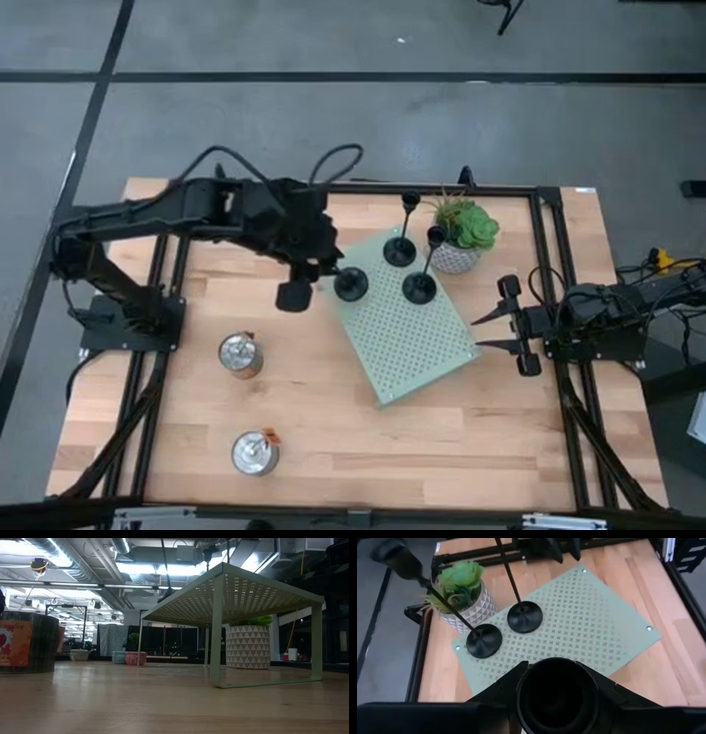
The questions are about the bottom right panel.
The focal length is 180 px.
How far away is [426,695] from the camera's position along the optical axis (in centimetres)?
44.3

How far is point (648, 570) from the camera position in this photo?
0.52 meters

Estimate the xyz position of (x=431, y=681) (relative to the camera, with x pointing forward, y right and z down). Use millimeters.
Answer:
(457, -265, 115)

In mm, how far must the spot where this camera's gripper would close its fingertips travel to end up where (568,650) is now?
203

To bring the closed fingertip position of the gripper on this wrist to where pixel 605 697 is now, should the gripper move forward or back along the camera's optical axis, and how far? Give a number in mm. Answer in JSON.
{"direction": "back", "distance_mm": 45}

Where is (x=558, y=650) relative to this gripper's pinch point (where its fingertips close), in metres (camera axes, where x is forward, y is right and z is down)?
(0.198, 0.033, 0.004)

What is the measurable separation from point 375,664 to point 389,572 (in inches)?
43.19

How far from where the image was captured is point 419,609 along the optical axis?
1.749 feet

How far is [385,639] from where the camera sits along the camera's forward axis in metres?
1.57

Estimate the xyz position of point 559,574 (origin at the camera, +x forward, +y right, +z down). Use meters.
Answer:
(0.555, 0.083, -0.201)

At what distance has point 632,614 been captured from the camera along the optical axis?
0.32m

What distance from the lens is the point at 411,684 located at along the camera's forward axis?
44.1 centimetres

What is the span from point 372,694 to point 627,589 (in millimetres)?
1846

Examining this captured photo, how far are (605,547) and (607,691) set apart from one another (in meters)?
0.64

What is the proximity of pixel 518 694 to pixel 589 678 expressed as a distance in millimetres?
33

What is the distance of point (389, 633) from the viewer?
5.229 ft

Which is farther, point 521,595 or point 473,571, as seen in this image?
point 521,595

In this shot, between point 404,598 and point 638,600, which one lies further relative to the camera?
point 404,598

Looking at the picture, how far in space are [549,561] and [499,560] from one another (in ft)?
0.56

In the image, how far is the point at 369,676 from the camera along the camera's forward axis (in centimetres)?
144.0

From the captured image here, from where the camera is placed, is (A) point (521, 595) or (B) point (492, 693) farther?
(A) point (521, 595)

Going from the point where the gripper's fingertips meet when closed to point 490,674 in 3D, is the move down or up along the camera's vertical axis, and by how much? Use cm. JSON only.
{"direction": "down", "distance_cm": 4.4}

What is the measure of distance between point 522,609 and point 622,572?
0.39 meters

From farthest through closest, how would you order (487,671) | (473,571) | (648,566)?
(648,566), (473,571), (487,671)

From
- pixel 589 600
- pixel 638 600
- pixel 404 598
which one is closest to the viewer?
pixel 589 600

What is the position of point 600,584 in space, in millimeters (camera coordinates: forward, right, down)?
(355, 136, -109)

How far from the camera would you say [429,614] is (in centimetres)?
54.3
